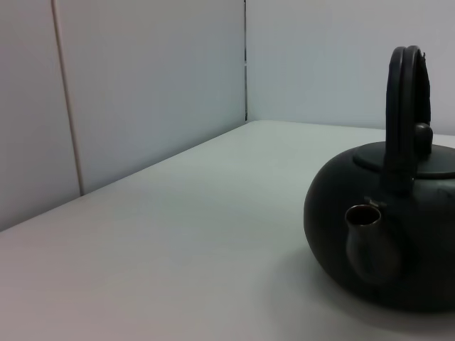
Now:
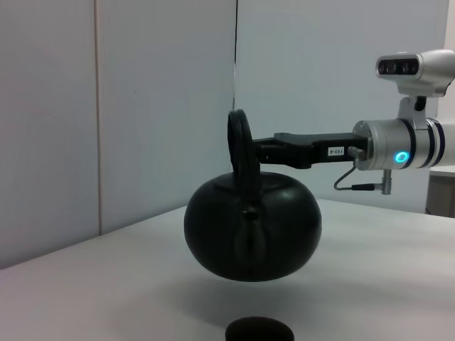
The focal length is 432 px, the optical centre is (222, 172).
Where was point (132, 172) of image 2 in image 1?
[118, 109]
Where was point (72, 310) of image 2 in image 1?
[25, 331]
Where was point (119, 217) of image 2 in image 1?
[106, 169]
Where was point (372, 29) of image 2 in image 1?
out of view
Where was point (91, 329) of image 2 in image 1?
out of view
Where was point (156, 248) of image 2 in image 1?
[156, 211]
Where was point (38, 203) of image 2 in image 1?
out of view
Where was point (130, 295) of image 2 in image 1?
[116, 296]
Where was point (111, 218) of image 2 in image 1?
[96, 172]
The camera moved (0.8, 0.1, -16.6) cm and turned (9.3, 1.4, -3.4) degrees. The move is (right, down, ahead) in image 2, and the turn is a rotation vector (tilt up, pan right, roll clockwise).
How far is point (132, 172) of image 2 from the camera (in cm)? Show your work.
Same point in image 1: (118, 109)
Lens distortion: small
With the camera's turn undone = (118, 109) rotated by (-9.3, -1.4, 3.4) degrees = (110, 173)
Shift in x = 110 - 132 = -22 px
Pixels from centre = 110 - 222 = -112 px
Depth = (focal length * move right - pixels from centre * move ahead) / shift = (432 * 0.8 - (-112) * (-16.6)) / (-22) = (345.6 - 1859.2) / (-22) = -1513.6 / (-22) = 68.8 cm
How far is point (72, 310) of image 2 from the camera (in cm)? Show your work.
Same point in image 1: (25, 331)
Lens distortion: small
With the camera's turn undone = (25, 331) rotated by (-9.3, -1.4, 3.4) degrees = (-16, 405)
Shift in y = 405 - 310 = 95 px
Pixels from centre = 405 - 172 = 233 px
Depth = (focal length * move down - pixels from centre * move ahead) / shift = (432 * 0.1 - 233 * (-16.6)) / 95 = (43.2 - (-3867.8)) / 95 = 3911 / 95 = 41.2 cm
